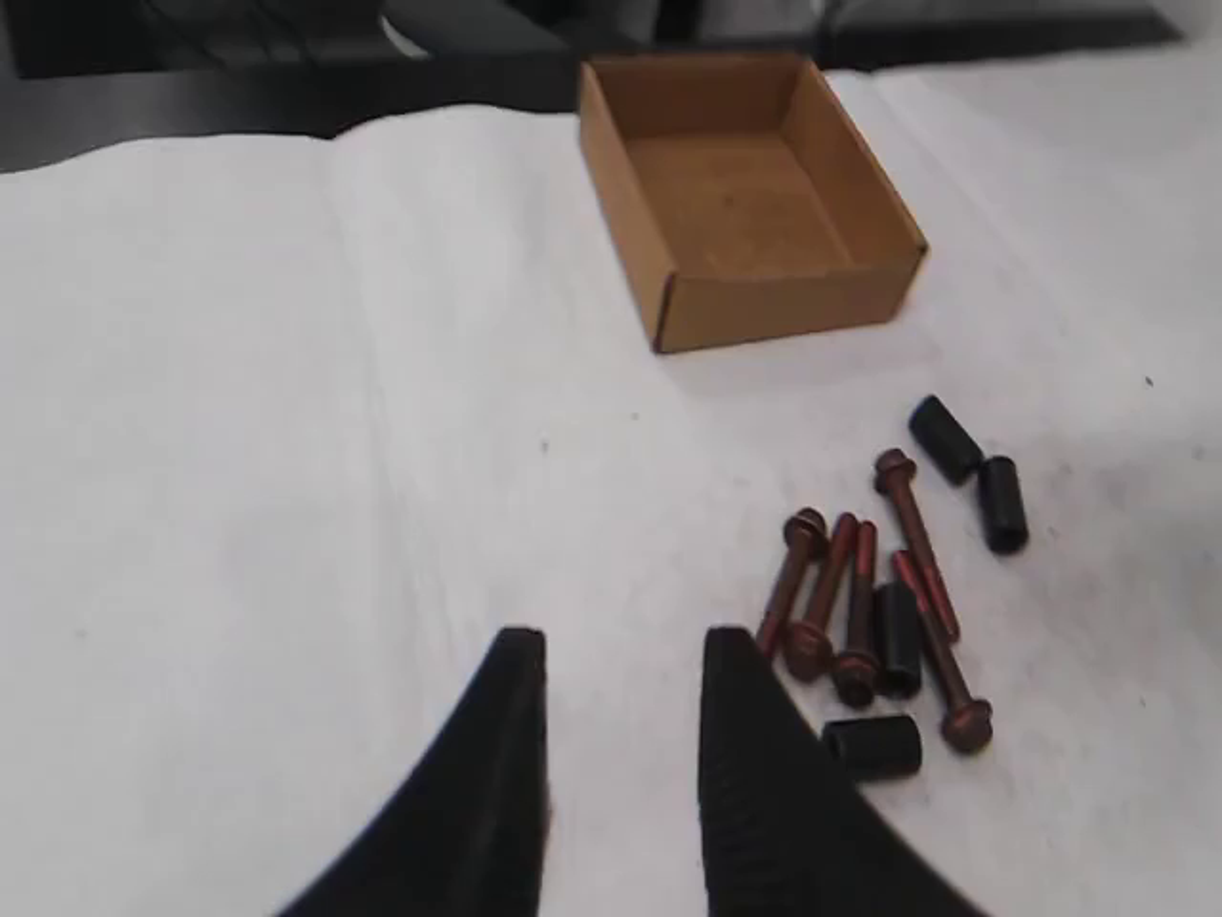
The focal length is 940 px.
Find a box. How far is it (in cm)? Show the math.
Location: (785, 300)
Opposite edges: (601, 211), (883, 169)
Apparent span = √((883 − 601)² + (211 − 169)²) = 285 px
True span ≈ 13.9 cm
Depth = focal length × true span / apparent span = 940 × 13.9 / 285 = 45.8 cm
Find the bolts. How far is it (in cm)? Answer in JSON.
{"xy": [860, 593], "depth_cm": 34.5}
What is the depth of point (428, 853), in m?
0.07
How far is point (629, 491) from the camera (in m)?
0.38
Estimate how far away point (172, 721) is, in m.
0.28
